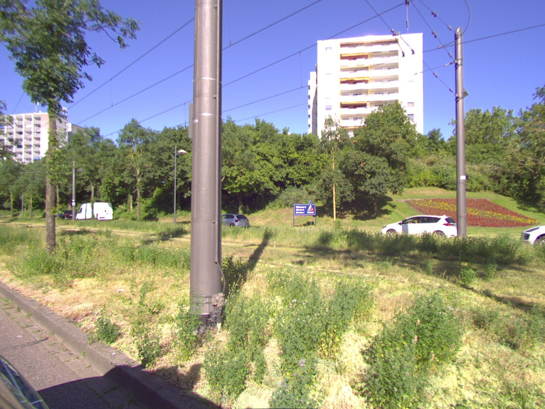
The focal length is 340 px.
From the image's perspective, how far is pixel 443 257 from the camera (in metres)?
9.22

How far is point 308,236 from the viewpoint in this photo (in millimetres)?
12747

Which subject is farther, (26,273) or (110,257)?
(110,257)

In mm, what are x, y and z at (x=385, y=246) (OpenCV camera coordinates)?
(3585, 1298, 10766)

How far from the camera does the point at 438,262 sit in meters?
8.39

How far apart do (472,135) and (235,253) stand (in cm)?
5970

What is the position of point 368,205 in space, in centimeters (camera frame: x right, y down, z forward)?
(987, 11, 3461)

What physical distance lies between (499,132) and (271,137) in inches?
1591

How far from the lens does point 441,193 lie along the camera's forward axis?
37.3m

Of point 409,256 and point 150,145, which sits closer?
point 409,256

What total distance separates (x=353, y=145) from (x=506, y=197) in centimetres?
3035

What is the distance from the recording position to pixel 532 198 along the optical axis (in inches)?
1441

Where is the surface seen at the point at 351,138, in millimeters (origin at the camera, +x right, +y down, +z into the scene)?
(3750, -3024, 16073)

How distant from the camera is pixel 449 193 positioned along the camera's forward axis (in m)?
37.4

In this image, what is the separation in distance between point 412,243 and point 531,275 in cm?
422

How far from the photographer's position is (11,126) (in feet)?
45.9

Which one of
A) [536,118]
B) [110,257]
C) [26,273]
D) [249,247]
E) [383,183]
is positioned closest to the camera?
[26,273]

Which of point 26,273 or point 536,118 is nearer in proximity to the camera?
point 26,273

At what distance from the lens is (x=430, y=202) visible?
34559mm

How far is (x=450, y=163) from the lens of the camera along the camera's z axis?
3980 centimetres

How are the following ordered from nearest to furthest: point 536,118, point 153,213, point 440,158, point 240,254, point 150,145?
point 240,254 < point 150,145 < point 536,118 < point 440,158 < point 153,213

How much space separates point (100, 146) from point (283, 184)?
807 inches

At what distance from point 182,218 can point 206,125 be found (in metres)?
44.5
